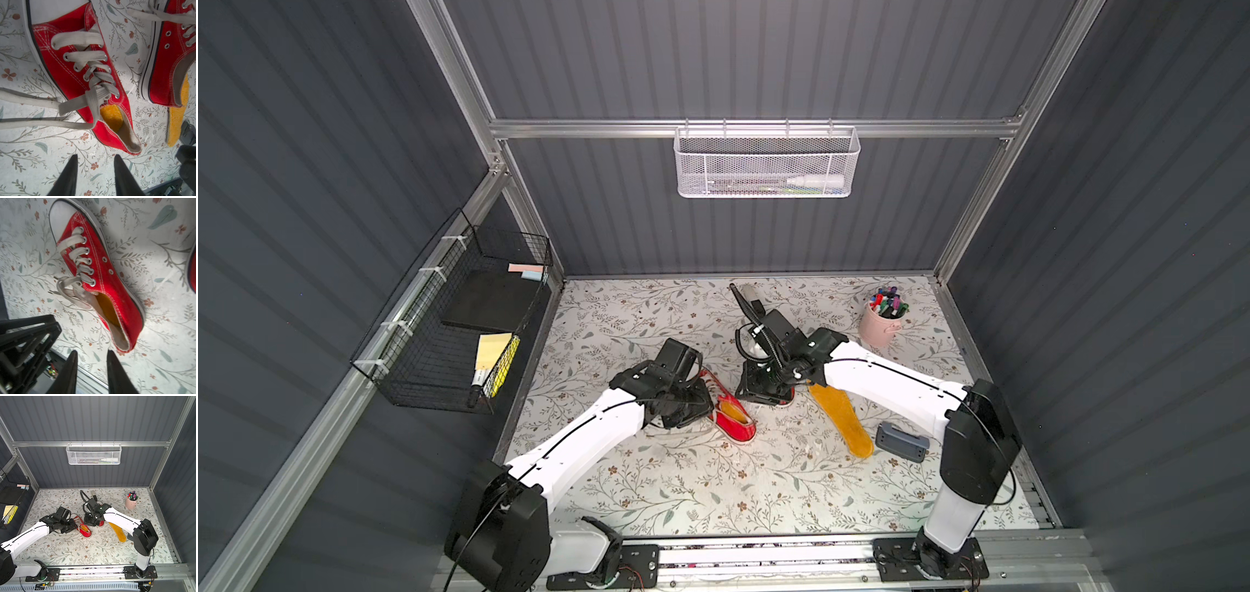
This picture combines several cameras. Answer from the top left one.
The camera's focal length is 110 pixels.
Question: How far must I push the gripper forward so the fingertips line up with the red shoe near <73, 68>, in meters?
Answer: 0.062

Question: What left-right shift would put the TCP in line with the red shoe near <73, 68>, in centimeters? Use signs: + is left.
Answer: +2.3

